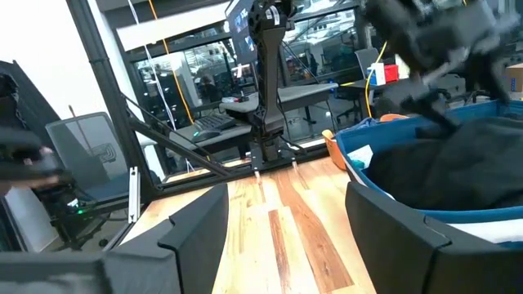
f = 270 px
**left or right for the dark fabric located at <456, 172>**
Right.

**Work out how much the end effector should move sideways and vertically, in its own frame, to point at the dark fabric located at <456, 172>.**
Right 19.8 centimetres, then down 7.1 centimetres.

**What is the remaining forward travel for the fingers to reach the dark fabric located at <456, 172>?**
16.4 centimetres.

